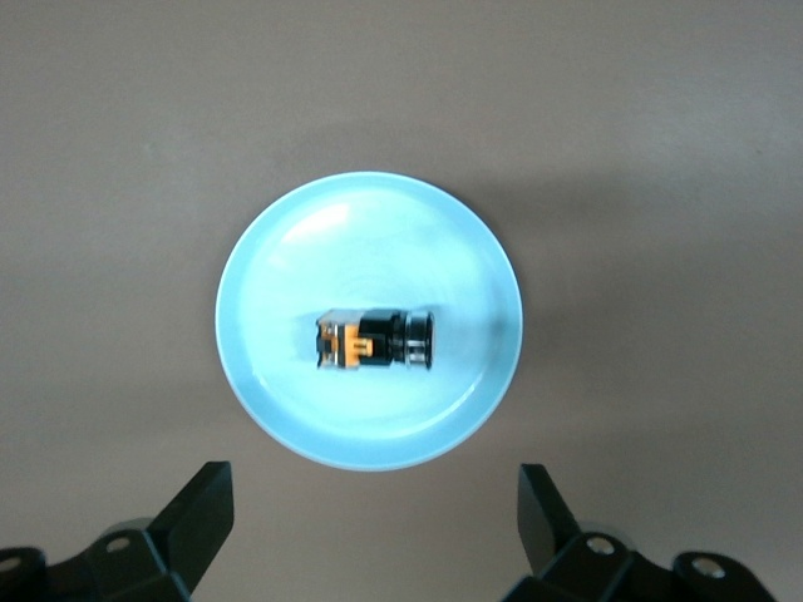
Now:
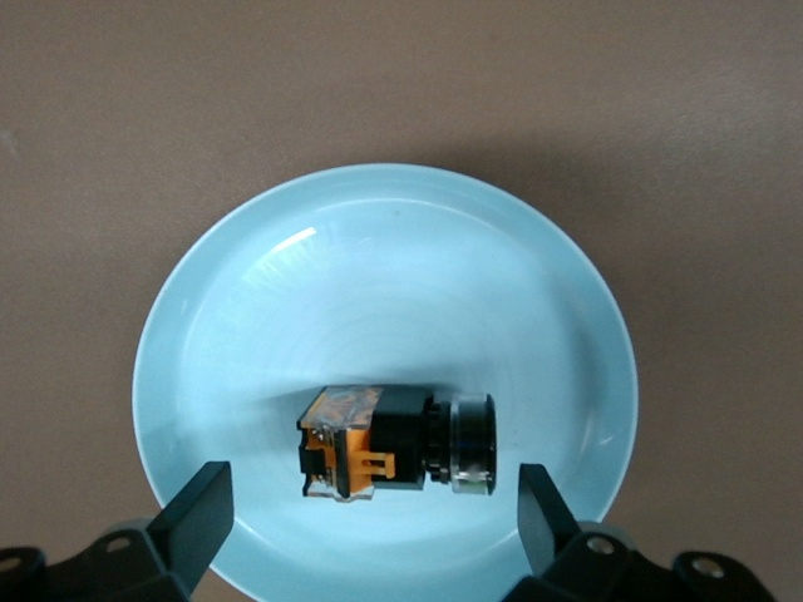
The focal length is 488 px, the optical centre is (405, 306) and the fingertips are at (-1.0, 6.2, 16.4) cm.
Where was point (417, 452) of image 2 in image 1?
[386, 342]
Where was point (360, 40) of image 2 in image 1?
[362, 98]
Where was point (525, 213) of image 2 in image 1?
[459, 208]
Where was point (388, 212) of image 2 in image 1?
[375, 202]
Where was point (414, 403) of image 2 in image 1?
[386, 314]
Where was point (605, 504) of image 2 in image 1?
[503, 386]
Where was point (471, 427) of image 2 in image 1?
[417, 329]
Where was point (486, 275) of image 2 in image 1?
[436, 244]
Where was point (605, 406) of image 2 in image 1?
[505, 329]
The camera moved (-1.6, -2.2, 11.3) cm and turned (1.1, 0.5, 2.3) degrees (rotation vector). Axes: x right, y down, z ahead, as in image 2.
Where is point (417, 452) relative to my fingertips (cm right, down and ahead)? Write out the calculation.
In image 1: (386, 342)
Lens distortion: small
Without the rotation = (386, 342) rotated by (-1.1, -0.5, -2.3) degrees = (383, 352)
Disparity in y = 352 - 452 = -100 px
Pixels from centre = 352 - 306 = 46 px
Depth = (focal length * move down - pixels from centre * move ahead) / disparity = (488 * (-2.2) - 46 * 11.3) / (-100) = (-1073.6 - 519.8) / (-100) = -1593.4 / (-100) = 15.9 cm
Right of the camera = (x - centre x) * depth / focal length = (417 - 405) * 15.9 / 488 = 0.4 cm
Down from the camera = (y - centre y) * depth / focal length = (452 - 306) * 15.9 / 488 = 4.8 cm
Offset = (right, down, depth) - fingertips = (0.4, 4.8, 15.9) - (-1.0, 6.2, 16.4) = (1.4, -1.4, -0.5) cm
Between the fingers? maybe
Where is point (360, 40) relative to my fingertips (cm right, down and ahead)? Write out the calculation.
In image 1: (362, 98)
Lens distortion: small
Without the rotation = (362, 98) rotated by (-1.1, -0.5, -2.3) degrees = (350, 111)
Disparity in y = 111 - 40 = 71 px
Pixels from centre = 111 - 306 = -195 px
Depth = (focal length * move down - pixels from centre * move ahead) / disparity = (488 * (-2.2) - (-195) * 11.3) / 71 = (-1073.6 - (-2203.5)) / 71 = 1129.9 / 71 = 15.9 cm
Right of the camera = (x - centre x) * depth / focal length = (360 - 405) * 15.9 / 488 = -1.5 cm
Down from the camera = (y - centre y) * depth / focal length = (40 - 306) * 15.9 / 488 = -8.7 cm
Offset = (right, down, depth) - fingertips = (-1.5, -8.7, 15.9) - (-1.0, 6.2, 16.4) = (-0.5, -14.9, -0.5) cm
Between the fingers? no
